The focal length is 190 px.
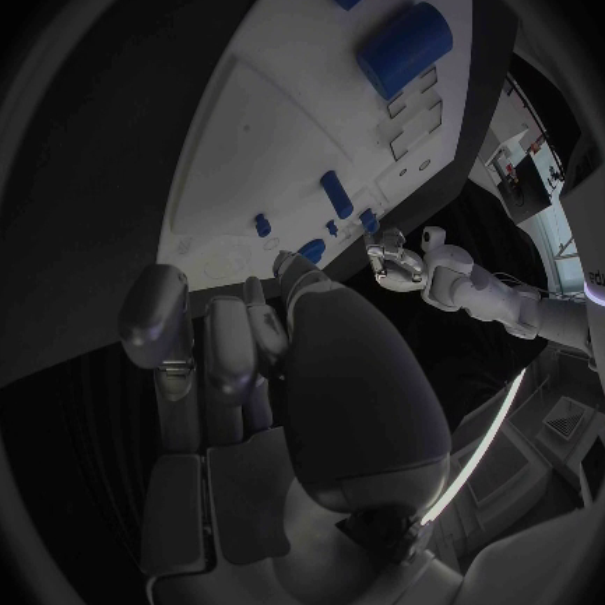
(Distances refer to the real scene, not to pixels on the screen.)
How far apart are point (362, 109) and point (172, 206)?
0.552 ft

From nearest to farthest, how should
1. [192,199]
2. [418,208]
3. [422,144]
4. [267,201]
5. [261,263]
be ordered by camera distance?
[192,199]
[267,201]
[422,144]
[261,263]
[418,208]

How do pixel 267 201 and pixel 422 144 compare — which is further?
pixel 422 144

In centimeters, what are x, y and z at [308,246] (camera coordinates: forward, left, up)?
(31.2, -1.0, 7.6)

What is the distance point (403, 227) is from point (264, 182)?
22.22 inches

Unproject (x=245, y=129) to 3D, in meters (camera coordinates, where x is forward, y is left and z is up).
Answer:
(0.091, 0.034, 0.083)

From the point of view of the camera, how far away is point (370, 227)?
0.30 meters

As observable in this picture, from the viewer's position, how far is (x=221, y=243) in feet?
0.63

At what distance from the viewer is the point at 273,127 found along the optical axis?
100mm

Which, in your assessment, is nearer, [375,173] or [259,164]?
[259,164]

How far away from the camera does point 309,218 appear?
249mm

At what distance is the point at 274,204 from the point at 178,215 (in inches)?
3.38

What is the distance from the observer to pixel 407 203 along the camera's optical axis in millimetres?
378

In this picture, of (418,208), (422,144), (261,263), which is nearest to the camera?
(422,144)

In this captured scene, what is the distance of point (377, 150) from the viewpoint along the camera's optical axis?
0.597 ft

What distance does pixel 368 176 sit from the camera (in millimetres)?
223

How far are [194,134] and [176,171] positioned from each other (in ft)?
0.09

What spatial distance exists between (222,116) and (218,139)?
12 mm

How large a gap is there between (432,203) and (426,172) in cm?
27.6

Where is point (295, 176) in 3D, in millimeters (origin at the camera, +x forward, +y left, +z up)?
(149, 6, 87)

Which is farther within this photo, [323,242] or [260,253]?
[323,242]

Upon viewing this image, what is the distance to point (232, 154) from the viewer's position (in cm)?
10.1

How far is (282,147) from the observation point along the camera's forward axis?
11.7 cm
